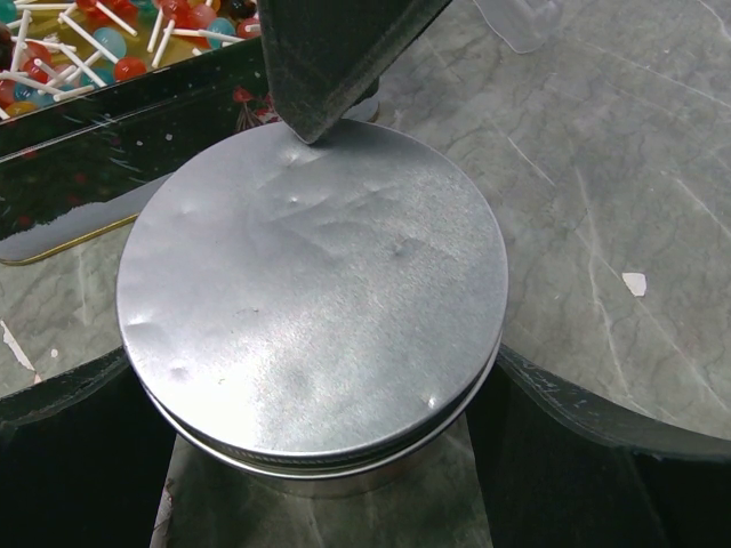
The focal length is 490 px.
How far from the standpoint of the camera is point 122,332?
3.68 inches

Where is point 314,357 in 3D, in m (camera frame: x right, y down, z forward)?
(-0.009, 0.016, 0.091)

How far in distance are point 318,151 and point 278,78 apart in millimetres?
19

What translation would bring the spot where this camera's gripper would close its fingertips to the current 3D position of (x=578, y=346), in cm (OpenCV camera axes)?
(8.2, 0.6, 1.7)

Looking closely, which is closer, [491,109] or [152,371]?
[152,371]

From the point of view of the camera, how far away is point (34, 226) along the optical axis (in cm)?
16.8

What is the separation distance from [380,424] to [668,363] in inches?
4.87

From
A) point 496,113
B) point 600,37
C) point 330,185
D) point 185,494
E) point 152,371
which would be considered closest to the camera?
point 152,371

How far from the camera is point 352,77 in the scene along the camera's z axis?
98 mm

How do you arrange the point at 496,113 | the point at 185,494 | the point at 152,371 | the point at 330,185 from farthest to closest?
the point at 496,113
the point at 185,494
the point at 330,185
the point at 152,371

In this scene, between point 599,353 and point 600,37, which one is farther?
point 600,37

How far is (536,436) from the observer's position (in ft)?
0.293

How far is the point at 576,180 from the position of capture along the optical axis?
0.669ft

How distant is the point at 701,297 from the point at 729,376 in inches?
1.14

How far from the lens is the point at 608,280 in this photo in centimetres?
17.9

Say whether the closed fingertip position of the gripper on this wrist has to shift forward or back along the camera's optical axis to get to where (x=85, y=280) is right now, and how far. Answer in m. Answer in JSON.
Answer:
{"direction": "forward", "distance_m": 0.026}

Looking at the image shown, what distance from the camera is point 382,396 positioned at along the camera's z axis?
0.088 m

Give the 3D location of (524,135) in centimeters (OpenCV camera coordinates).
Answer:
(6.9, -6.0, 21.7)

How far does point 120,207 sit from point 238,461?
0.427 ft

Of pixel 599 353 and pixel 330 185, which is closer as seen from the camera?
pixel 330 185

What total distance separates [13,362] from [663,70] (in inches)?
11.92

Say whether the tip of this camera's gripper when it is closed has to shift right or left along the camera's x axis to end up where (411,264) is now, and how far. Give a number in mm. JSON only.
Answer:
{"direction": "right", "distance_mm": 21}

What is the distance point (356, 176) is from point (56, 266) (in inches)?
5.16

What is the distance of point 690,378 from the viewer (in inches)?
6.33

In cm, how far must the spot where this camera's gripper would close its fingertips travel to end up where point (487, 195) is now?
9.2

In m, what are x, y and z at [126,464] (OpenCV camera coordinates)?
(-0.050, 0.039, 0.099)

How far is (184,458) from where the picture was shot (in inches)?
5.67
